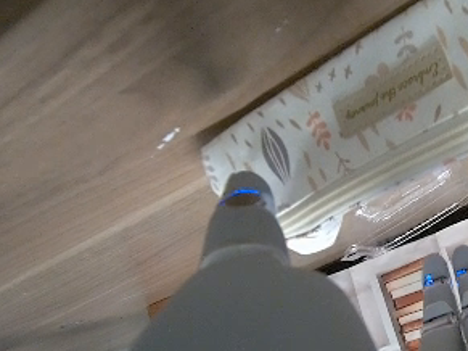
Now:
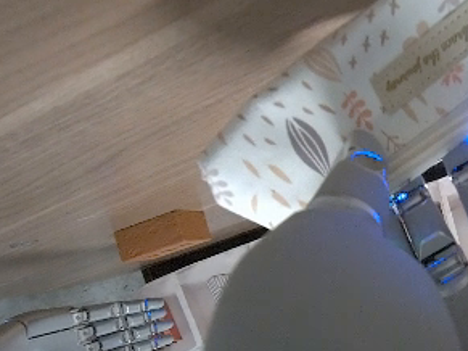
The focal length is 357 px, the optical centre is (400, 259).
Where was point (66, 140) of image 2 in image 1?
[128, 246]
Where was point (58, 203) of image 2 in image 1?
[109, 289]
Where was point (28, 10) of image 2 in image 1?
[125, 179]
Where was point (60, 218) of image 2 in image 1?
[107, 300]
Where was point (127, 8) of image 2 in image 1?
[189, 167]
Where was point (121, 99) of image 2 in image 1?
[174, 215]
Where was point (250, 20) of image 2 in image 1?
hidden
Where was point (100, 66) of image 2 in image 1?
[164, 199]
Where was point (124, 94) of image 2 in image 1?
[177, 212]
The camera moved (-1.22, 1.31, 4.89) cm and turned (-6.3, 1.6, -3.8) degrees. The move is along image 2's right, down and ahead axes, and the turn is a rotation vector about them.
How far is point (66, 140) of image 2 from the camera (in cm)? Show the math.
Same point in image 1: (128, 246)
Lens distortion: small, but non-square pixels can throw off triangulation
Estimated depth: about 21.7 cm
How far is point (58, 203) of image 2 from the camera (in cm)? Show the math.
Same point in image 1: (109, 289)
Lens distortion: small, but non-square pixels can throw off triangulation
Estimated depth: about 31.3 cm
